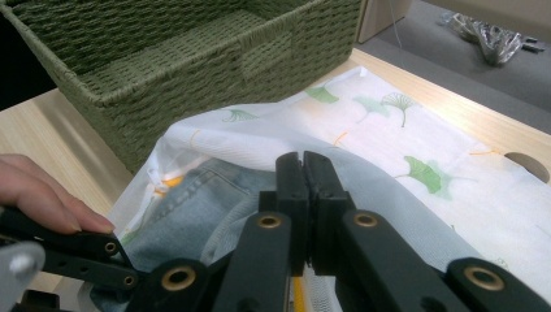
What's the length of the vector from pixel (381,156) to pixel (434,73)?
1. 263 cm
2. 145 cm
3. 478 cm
2.
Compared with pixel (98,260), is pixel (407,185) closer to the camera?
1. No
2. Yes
1.
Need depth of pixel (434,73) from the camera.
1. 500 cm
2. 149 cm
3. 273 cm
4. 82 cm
2.
